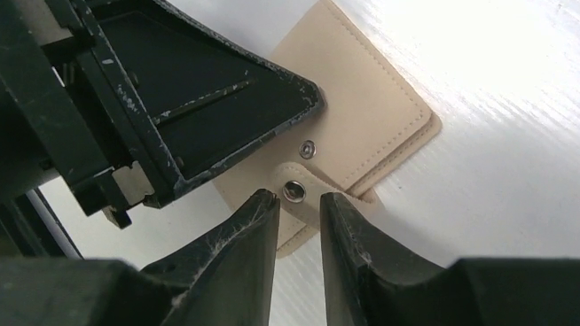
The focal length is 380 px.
Tell me if the tan wallet is on the right or left side of the gripper as shown in the photo.
1) left 2) right
2

As the camera sees it, how much left or right, up or down, and forward or back does the tan wallet near (344,149) need to travel to get to the metal snap near (294,193)?
1) 2 centimeters to the right, then 2 centimeters down, then 0 centimeters back 2) 2 centimeters to the left, then 2 centimeters down, then 0 centimeters back 3) 2 centimeters to the right, then 2 centimeters up, then 0 centimeters back 4) 2 centimeters to the left, then 2 centimeters up, then 0 centimeters back
2

